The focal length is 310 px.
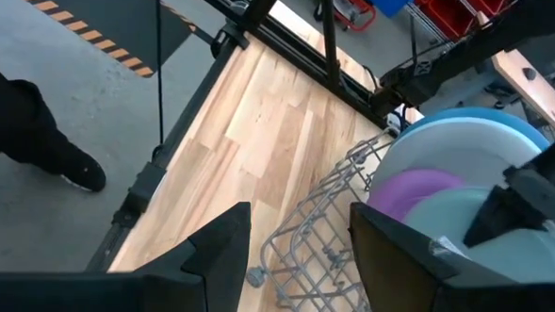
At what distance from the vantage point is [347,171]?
0.585m

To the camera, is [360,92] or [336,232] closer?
[336,232]

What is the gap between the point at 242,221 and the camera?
85 mm

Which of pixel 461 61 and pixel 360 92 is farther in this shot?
pixel 360 92

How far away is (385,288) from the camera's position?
7.9cm

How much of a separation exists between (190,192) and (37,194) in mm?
823

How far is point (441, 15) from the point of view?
307.8cm

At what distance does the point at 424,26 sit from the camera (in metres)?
3.293

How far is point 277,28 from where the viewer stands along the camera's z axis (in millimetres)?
663

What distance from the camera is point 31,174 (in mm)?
942

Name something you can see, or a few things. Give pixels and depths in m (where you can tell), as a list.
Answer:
- wire rack (332, 238)
- wooden table (270, 120): 0.555 m

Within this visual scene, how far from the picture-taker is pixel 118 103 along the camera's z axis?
3.925ft

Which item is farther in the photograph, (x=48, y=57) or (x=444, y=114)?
(x=48, y=57)

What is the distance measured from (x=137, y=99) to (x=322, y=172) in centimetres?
98.7

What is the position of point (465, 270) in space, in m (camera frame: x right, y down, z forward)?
(0.038, 0.023, 0.061)

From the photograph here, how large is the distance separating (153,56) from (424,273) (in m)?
1.507

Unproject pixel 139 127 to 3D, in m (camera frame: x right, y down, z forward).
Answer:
(-0.552, -0.113, 1.204)

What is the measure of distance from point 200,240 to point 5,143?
0.719 m
